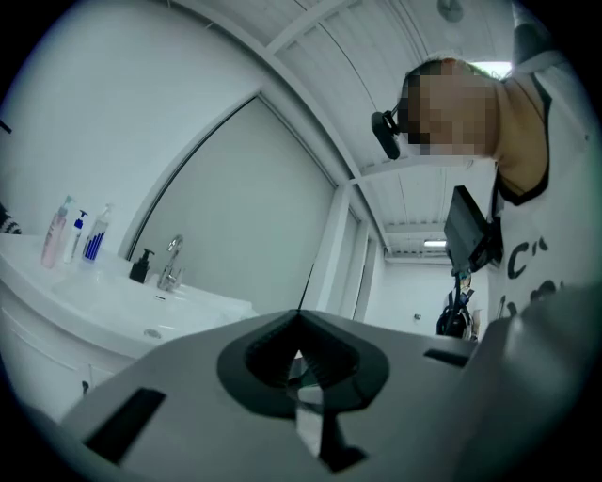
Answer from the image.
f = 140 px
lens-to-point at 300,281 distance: 4.9 feet.
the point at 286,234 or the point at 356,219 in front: The point at 286,234.
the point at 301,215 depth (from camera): 4.9 feet.
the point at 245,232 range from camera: 3.4 feet.
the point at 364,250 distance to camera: 7.9 feet.
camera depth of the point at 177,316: 1.3 feet.
